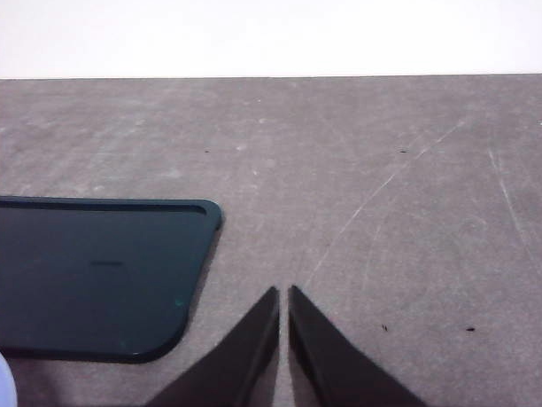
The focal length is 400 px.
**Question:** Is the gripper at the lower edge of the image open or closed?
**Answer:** The gripper appears to be closed or very nearly closed, as its two fingertips are almost touching.

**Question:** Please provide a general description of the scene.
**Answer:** The photo shows a worn, greyish-brown surface marked with pale scratches and a few small dark specks, set against a plain white background. A dark, shallow tray with rounded corners extends out of view on the left, and a pale, curved object is barely visible in the lower left corner. Two dark gripper fingers reach in from the bottom edge.

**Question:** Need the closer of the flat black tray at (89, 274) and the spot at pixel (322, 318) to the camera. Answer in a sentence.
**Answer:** Checking the flat black tray at (89, 274) against the spot at pixel (322, 318), the one with less depth is the spot at pixel (322, 318).

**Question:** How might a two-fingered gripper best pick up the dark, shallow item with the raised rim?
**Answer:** Grasp it by the raised rim and keep it level.

